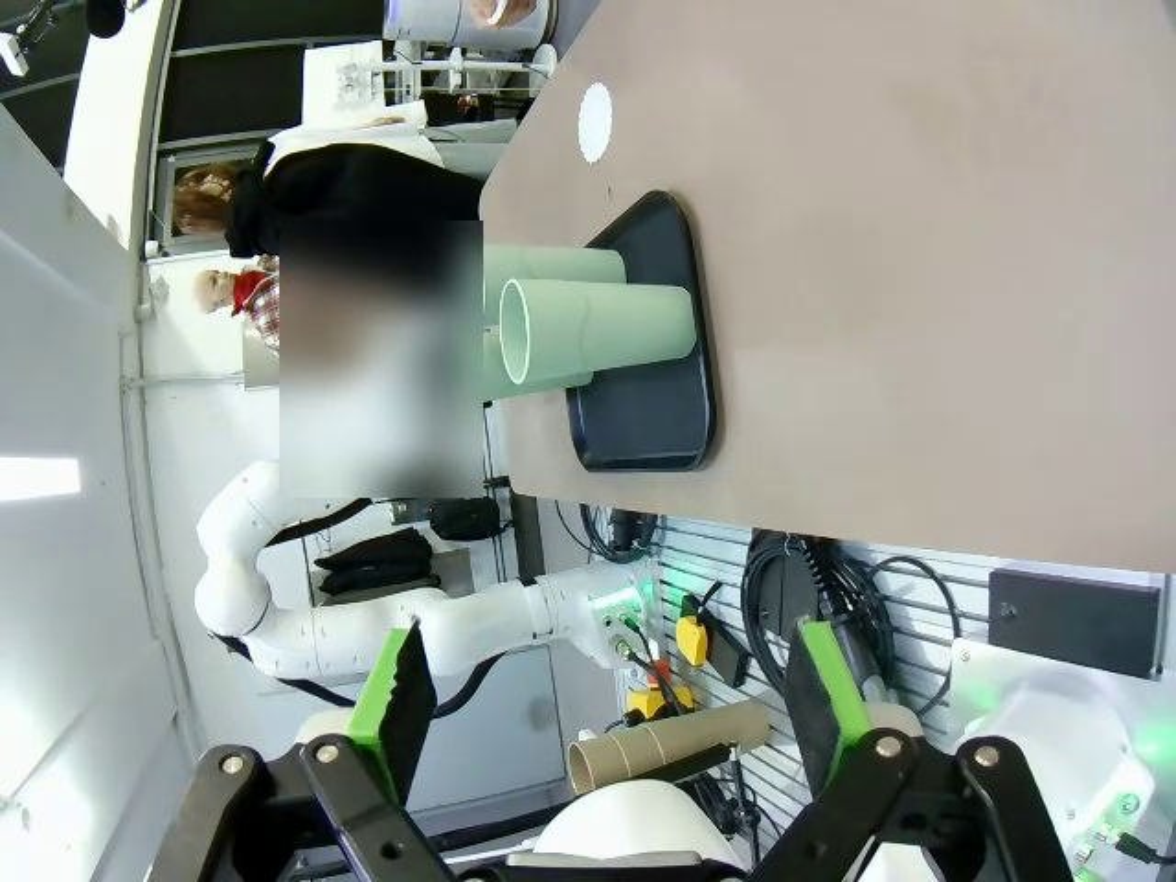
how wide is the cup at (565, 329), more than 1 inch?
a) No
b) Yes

b) Yes

